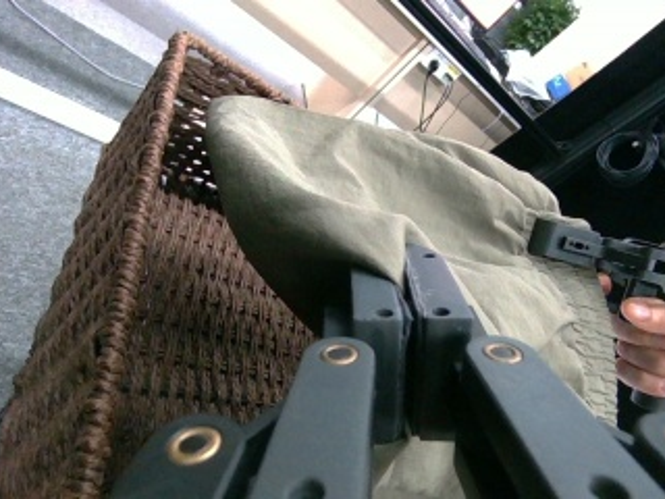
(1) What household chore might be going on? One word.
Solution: Laundry
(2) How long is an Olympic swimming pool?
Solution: 50 metres
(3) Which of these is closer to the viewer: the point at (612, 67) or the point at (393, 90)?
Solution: The point at (612, 67).
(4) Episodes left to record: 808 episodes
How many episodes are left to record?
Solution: There are 808 episodes left to record.
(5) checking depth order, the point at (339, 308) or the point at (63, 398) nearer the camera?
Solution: The point at (339, 308).
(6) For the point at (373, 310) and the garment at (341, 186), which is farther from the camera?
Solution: The garment at (341, 186).
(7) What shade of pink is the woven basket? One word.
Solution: Brown
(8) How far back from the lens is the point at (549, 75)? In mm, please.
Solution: 2192 millimeters.
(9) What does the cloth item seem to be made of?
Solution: It seems to be made of a woven fabric such as cotton.
